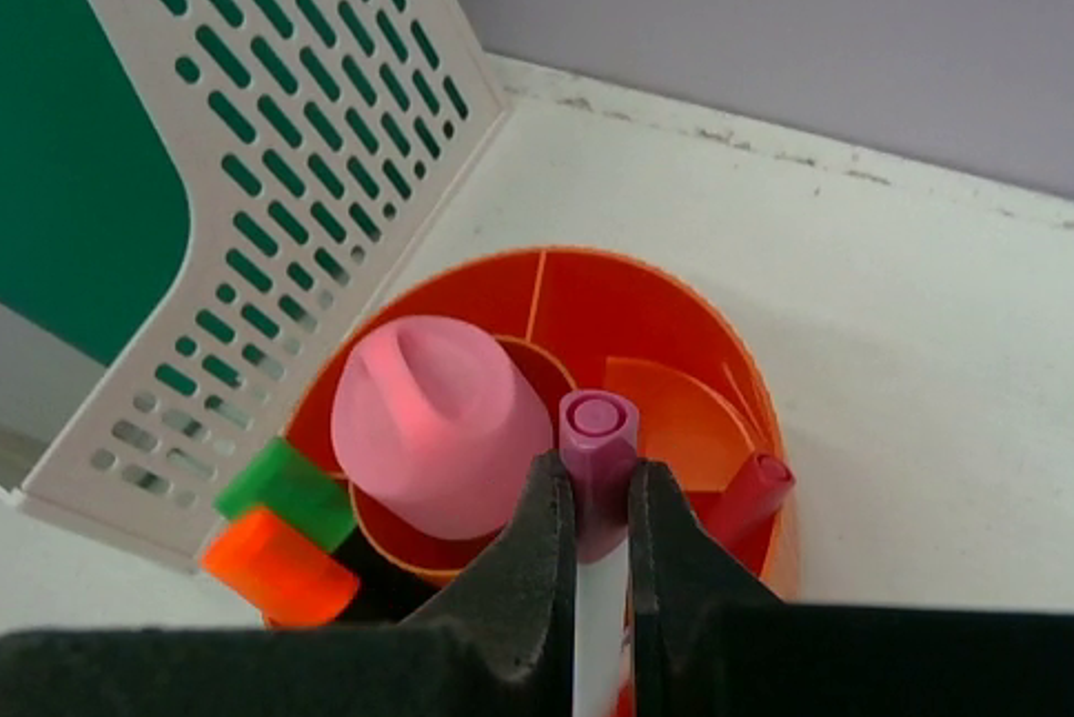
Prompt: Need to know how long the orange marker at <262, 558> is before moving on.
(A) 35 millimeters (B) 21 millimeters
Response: (A) 35 millimeters

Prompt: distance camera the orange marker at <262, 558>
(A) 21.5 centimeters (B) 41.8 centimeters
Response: (A) 21.5 centimeters

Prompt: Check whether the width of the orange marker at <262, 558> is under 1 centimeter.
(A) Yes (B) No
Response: (B) No

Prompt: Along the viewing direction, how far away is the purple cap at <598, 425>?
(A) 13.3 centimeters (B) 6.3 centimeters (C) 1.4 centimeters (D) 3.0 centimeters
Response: (A) 13.3 centimeters

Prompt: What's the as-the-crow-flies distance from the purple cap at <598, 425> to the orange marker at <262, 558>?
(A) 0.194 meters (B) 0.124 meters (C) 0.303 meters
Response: (B) 0.124 meters

